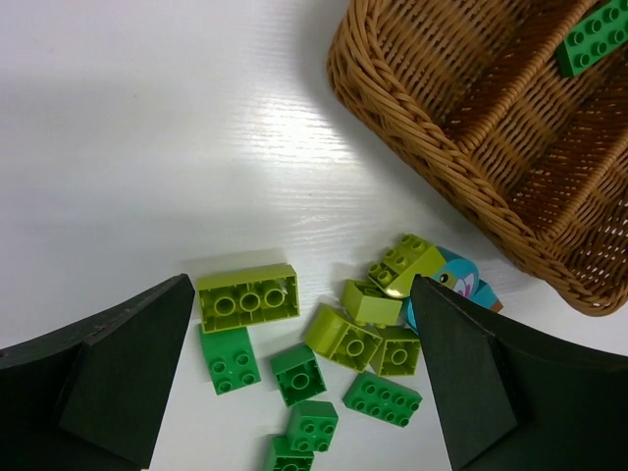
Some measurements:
(1) would 0.09 metres of forward travel leave the gripper short of the lime brick at column 247, row 297
True or false?
Solution: false
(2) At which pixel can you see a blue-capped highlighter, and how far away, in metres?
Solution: not in frame
